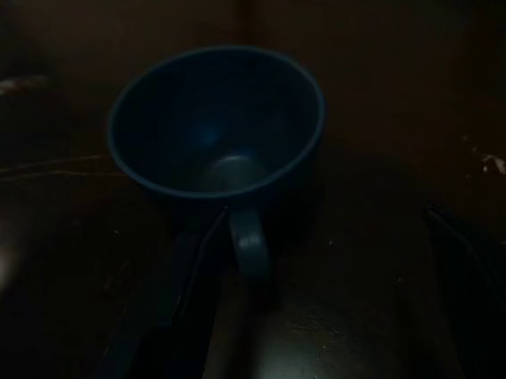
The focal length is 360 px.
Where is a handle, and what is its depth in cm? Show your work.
Position in the image: (249, 248)
Edges: (242, 211), (259, 284)
Span in the image = √((259 − 242)² + (284 − 211)²) = 75 px
Real span ≈ 2.7 cm
Distance = focal length × real span ÷ span in the image = 360 × 2.7 ÷ 75 = 13.0 cm
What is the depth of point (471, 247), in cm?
8.1
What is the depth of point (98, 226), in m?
0.201
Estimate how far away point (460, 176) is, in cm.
21.3
